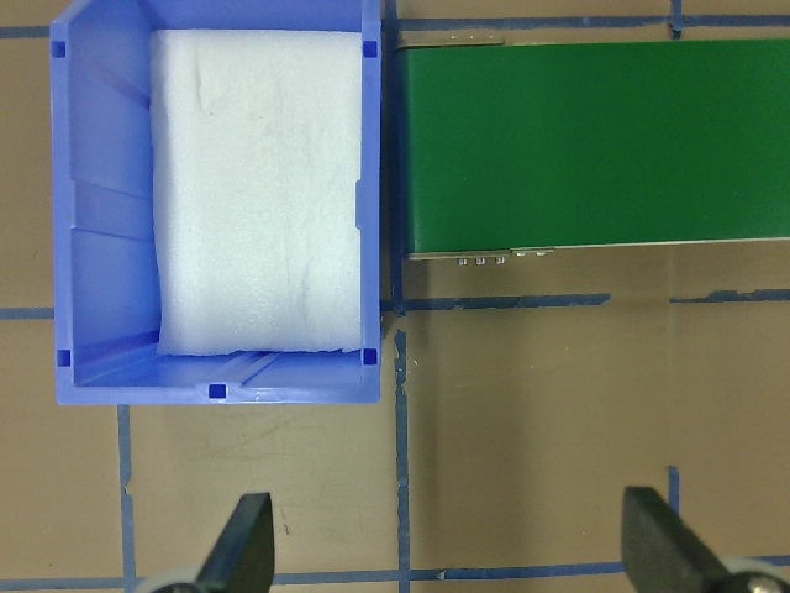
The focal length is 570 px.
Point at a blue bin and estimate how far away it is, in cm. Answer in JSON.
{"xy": [108, 363], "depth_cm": 39.4}
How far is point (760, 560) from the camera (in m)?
0.510
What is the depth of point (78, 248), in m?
0.363
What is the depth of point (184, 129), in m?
0.453
